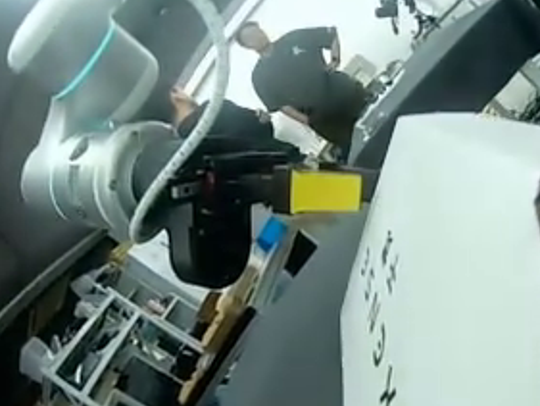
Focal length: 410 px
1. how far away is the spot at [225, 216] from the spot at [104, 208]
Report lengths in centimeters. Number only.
11.7
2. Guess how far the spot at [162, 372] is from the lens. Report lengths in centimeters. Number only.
309.9
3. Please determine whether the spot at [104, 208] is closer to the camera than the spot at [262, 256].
Yep
